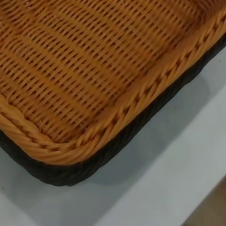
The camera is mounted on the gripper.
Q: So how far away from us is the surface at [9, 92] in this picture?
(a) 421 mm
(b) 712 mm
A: a
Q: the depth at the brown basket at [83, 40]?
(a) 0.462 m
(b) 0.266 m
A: a
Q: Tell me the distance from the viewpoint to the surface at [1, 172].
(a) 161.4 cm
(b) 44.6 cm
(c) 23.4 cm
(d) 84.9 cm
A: b
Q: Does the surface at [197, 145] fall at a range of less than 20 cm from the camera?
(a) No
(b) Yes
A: a
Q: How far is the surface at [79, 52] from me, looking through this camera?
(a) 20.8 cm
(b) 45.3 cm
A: b
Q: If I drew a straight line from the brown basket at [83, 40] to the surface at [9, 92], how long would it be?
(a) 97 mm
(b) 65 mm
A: a
